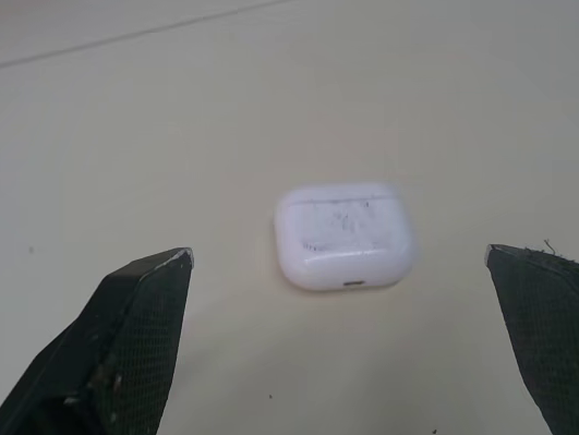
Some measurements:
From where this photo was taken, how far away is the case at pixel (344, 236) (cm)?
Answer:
15.3cm
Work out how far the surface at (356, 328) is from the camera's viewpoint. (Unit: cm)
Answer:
14.9cm
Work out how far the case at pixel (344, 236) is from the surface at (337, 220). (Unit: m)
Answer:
0.007m
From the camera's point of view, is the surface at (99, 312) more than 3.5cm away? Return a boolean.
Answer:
True
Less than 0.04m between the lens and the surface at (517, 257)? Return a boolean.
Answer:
False
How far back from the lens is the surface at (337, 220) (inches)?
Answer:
6.2in
